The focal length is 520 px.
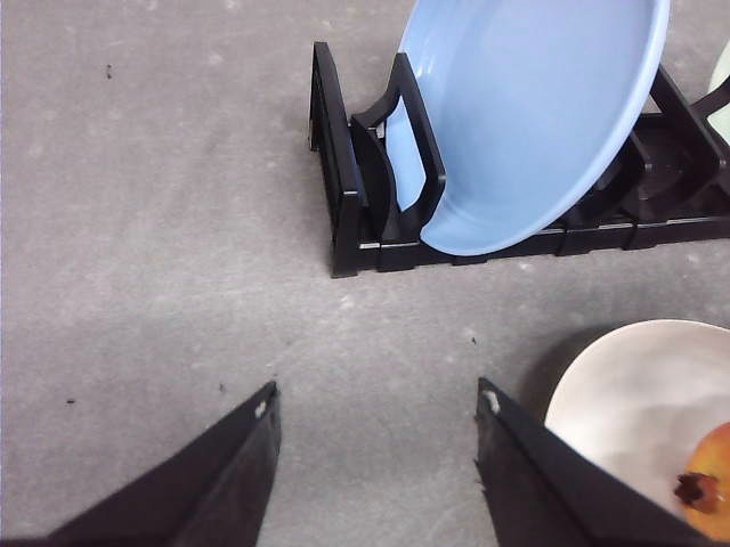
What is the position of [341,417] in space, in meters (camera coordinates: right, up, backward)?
(-0.021, -0.078, -0.278)

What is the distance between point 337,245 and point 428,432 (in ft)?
0.379

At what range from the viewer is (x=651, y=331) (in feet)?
1.009

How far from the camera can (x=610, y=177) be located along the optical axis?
0.333 meters

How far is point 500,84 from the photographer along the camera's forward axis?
1.011ft

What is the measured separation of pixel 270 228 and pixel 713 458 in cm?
27.8

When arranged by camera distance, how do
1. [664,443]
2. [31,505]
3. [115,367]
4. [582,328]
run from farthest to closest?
1. [582,328]
2. [664,443]
3. [115,367]
4. [31,505]

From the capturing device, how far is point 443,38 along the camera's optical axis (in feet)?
1.142

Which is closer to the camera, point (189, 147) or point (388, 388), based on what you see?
point (388, 388)

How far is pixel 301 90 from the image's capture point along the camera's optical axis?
0.407 metres

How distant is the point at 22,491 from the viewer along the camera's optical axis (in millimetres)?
237

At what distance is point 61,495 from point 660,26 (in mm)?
325

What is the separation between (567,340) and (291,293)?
0.173m

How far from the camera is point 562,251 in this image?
0.352 meters

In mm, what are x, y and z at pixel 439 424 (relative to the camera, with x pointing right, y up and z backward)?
(33, -83, -283)

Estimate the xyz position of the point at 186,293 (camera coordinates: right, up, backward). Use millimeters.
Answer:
(-112, -12, -302)

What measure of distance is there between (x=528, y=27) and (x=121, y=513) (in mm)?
302

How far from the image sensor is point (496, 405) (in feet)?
0.364

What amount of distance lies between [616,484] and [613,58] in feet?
0.661

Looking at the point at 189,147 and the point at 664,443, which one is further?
the point at 189,147

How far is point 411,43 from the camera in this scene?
0.352 metres

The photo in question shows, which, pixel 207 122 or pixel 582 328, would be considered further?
pixel 207 122

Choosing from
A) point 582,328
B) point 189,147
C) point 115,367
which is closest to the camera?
point 115,367
